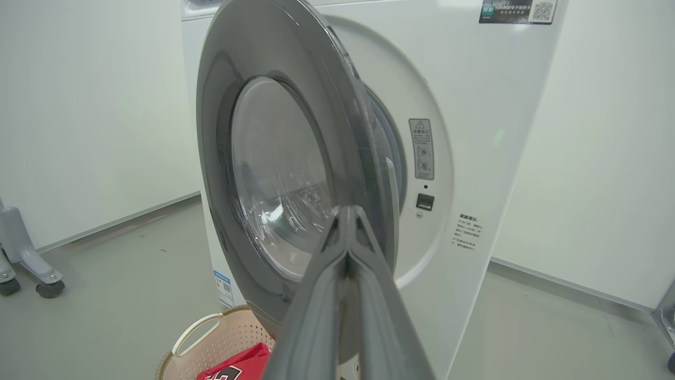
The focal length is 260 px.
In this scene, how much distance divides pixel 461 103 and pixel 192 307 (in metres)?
0.810

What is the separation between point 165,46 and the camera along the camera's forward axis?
0.993 m

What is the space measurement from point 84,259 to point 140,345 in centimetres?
54.9

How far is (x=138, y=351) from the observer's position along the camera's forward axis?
1.957 feet

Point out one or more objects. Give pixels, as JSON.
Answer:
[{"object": "latch socket", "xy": [425, 201]}]

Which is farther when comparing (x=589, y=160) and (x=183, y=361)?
(x=589, y=160)

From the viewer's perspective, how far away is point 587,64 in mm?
663

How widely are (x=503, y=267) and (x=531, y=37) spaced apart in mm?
891

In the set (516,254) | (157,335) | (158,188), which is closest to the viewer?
(157,335)

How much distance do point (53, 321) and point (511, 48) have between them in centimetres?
111.8

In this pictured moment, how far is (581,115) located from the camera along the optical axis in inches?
27.01

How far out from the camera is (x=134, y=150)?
101.4 cm

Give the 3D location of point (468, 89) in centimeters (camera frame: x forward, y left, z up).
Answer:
(28.2, -14.4, 13.5)

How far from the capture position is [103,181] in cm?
96.6

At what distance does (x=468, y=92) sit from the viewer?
284mm

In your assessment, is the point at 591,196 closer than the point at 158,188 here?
Yes

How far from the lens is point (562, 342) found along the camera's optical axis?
0.640 meters

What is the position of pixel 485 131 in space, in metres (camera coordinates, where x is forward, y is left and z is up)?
(0.288, -0.167, 0.090)
